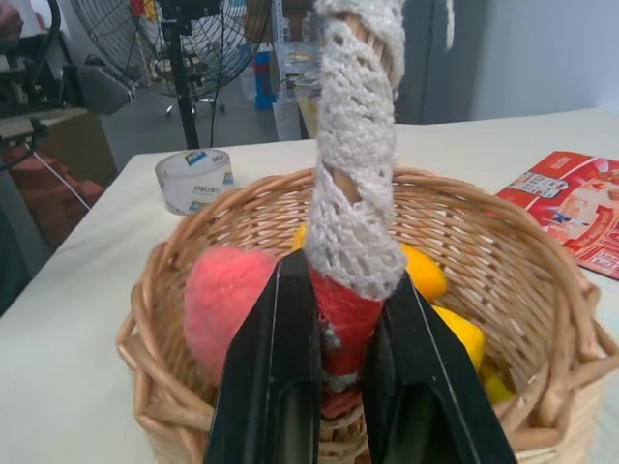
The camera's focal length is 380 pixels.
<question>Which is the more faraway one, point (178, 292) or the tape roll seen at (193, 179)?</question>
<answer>The tape roll seen at (193, 179) is further.</answer>
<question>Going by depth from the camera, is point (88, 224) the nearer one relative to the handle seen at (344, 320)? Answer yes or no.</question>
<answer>No.</answer>
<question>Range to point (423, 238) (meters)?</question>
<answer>Roughly 0.268 m.</answer>
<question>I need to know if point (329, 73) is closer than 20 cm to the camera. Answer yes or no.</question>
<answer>Yes.</answer>
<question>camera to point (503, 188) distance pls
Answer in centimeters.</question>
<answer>Its depth is about 44.5 cm.</answer>
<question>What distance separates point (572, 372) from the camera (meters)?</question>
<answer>0.113 m from the camera.</answer>
